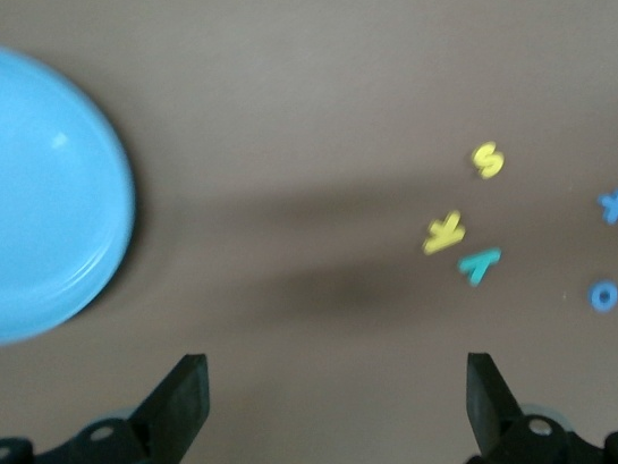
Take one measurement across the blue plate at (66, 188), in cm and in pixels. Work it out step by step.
Physical span: about 16.5 cm
Edges: (66, 81), (66, 319)
Span in the image = 319 - 81 = 238 px
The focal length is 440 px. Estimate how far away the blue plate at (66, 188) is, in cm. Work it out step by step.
Depth = focal length * physical span / span in the image = 440 * 16.5 / 238 = 30.5 cm
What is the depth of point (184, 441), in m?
0.131
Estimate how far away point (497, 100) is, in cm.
34.8
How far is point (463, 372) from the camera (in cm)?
38.2
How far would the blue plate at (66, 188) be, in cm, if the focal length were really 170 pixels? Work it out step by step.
Depth = focal length * physical span / span in the image = 170 * 16.5 / 238 = 11.8 cm
